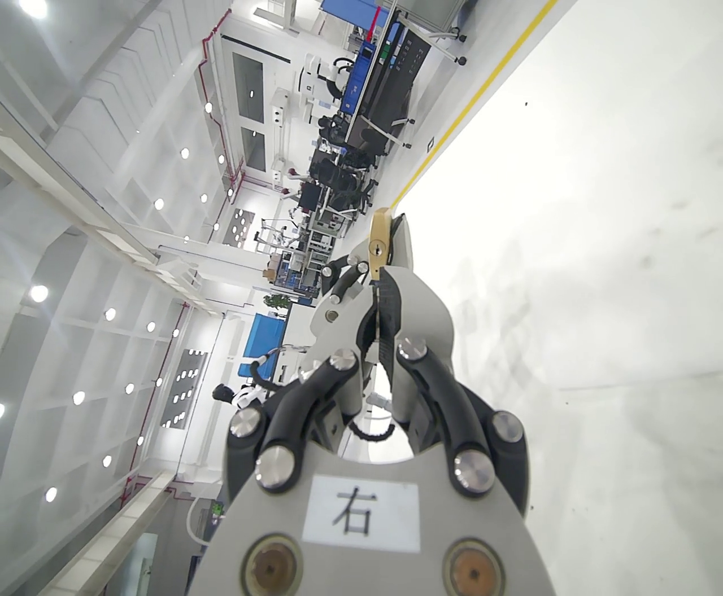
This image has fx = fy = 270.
Question: What's the z-distance of the surface at (x=393, y=152) from the camera? In mm, please. Tell me briefly.
Answer: The camera is 3792 mm from the surface at (x=393, y=152).

Question: Please determine how far apart the surface at (x=107, y=80) and the surface at (x=622, y=181) are. In mm, please. Tell me briefly.
Answer: Roughly 4740 mm in a straight line.

Question: Please report the distance between the lens and the surface at (x=107, y=80). In mm, please. Tell me briefly.
Answer: 2846 mm.

Question: Which one is more in the foreground, the surface at (x=274, y=192) or the surface at (x=570, y=454)? Tell me briefly.
Answer: The surface at (x=570, y=454) is nearer.

